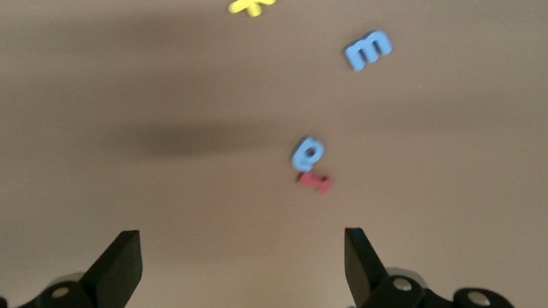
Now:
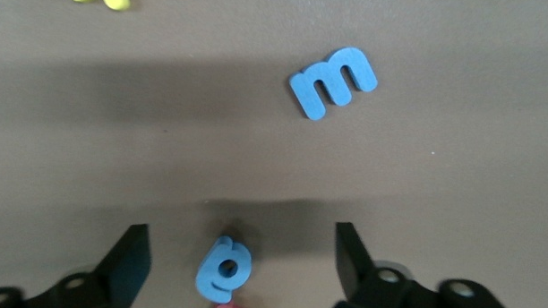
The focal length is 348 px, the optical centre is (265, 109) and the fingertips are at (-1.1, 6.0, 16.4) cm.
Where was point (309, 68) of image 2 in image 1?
[355, 43]
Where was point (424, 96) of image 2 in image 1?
[416, 54]
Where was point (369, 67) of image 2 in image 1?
[387, 41]
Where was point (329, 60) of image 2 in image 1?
[366, 38]
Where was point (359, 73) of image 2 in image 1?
[382, 45]
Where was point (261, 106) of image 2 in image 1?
[328, 65]
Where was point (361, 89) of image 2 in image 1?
[383, 52]
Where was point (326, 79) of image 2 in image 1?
[364, 48]
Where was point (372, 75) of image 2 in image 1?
[389, 45]
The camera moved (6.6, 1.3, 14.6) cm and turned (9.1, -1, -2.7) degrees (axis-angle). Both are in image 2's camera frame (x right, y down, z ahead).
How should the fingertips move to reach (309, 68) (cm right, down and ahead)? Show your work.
In image 1: (355, 43)
Lens distortion: small
With the camera's turn undone = (355, 43) rotated by (-9.1, 1, 2.7) degrees = (362, 103)
Shift in x = 362 - 309 = 53 px
Pixels from centre = 362 - 265 = 97 px
Depth = (focal length × move right - pixels from centre × move ahead) / shift = (348 × 6.6 - 97 × 14.6) / 53 = (2296.8 - 1416.2) / 53 = 880.6 / 53 = 16.6 cm
Right of the camera = (x - centre x) × depth / focal length = (309 - 265) × 16.6 / 348 = 2.1 cm
Down from the camera = (y - centre y) × depth / focal length = (68 - 109) × 16.6 / 348 = -2.0 cm
From the fingertips = (right, down, depth) - fingertips = (2.1, -2.0, 16.6) - (-1.1, 6.0, 16.4) = (3.2, -8.0, 0.2) cm
Between the fingers? no
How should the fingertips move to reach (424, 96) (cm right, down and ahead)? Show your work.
In image 1: (416, 54)
Lens distortion: small
With the camera's turn undone = (416, 54) rotated by (-9.1, 1, 2.7) degrees = (423, 117)
Shift in y = 117 - 96 = 21 px
Pixels from centre = 117 - 109 = 8 px
Depth = (focal length × move down - pixels from centre × move ahead) / shift = (348 × 1.3 - 8 × 14.6) / 21 = (452.4 - 116.8) / 21 = 335.6 / 21 = 16.0 cm
Right of the camera = (x - centre x) × depth / focal length = (424 - 265) × 16.0 / 348 = 7.3 cm
Down from the camera = (y - centre y) × depth / focal length = (96 - 109) × 16.0 / 348 = -0.6 cm
From the fingertips = (right, down, depth) - fingertips = (7.3, -0.6, 16.0) - (-1.1, 6.0, 16.4) = (8.4, -6.6, -0.4) cm
Between the fingers? no
